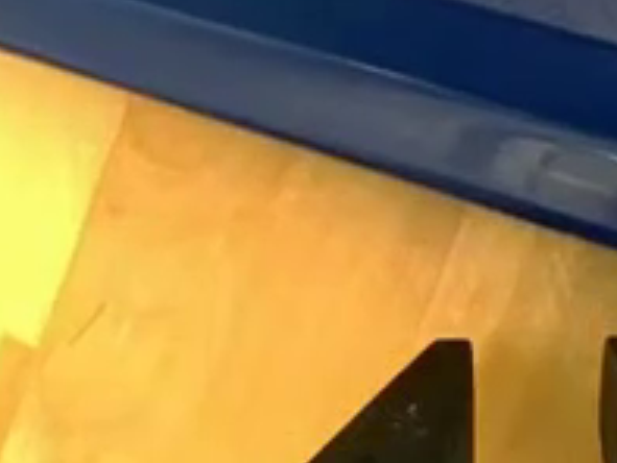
Estimate depth: point 308,136. (in inches) Answer: About 4.0 in
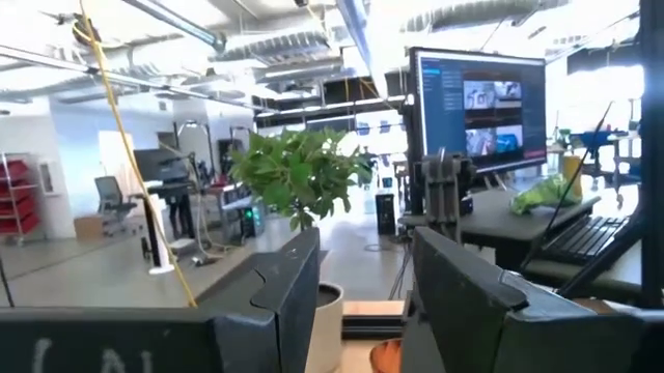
Estimate depth: point 53,223. (in inches) Answer: About 219.8 in
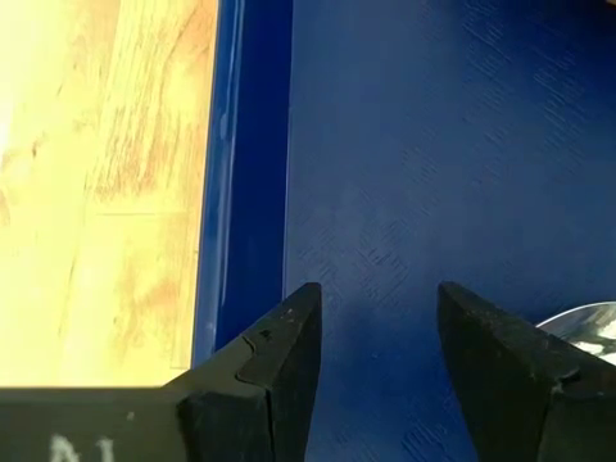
Estimate depth: point 50,36. (in inches) Answer: About 7.7 in
